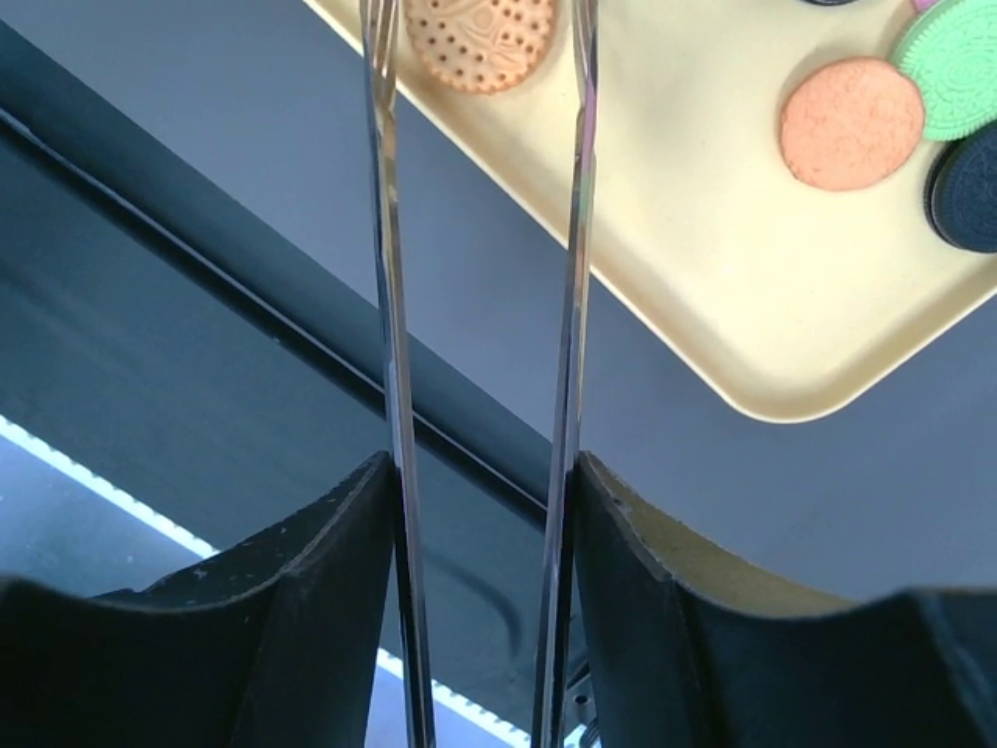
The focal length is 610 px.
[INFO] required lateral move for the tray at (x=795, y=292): right
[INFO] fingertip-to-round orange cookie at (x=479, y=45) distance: 0.14 m
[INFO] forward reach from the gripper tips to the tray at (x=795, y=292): 0.10 m
